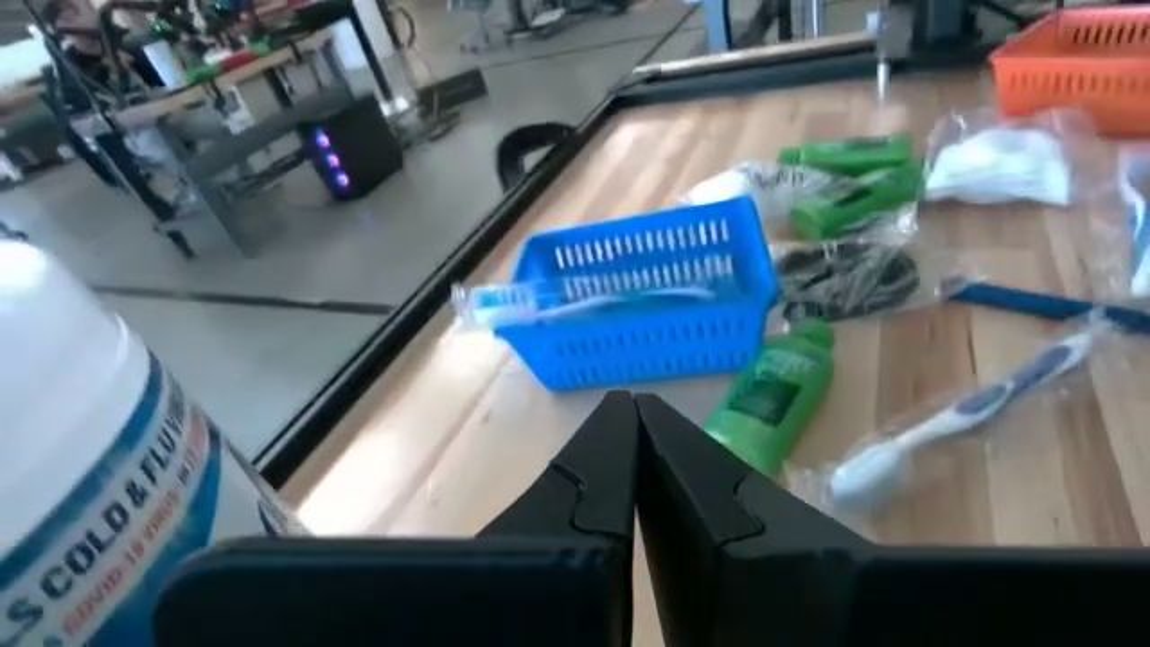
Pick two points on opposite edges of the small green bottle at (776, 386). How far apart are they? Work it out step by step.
Real span ≈ 3.8 cm
Opposite edges: (748, 367), (815, 412)
Span in the image = √((815 − 748)² + (412 − 367)²) = 81 px
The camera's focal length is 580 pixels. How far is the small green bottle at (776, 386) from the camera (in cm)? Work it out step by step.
Depth = focal length × real span / span in the image = 580 × 3.8 / 81 = 27.2 cm
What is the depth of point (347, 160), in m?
3.305
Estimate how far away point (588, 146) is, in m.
0.697
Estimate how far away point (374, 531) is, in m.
0.308
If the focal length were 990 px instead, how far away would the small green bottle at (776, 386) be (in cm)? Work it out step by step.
Depth = focal length × real span / span in the image = 990 × 3.8 / 81 = 46.4 cm
